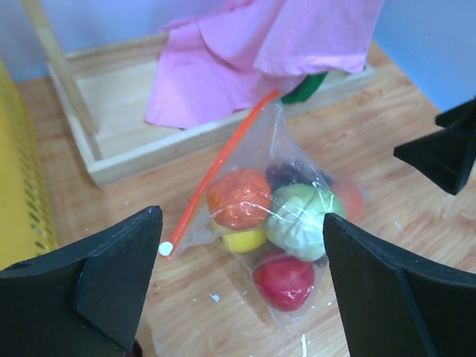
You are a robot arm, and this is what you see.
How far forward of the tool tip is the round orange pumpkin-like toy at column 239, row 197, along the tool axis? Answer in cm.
11.4 cm
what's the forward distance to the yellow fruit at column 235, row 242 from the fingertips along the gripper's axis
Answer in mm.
95 mm
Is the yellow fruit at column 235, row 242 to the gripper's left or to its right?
left
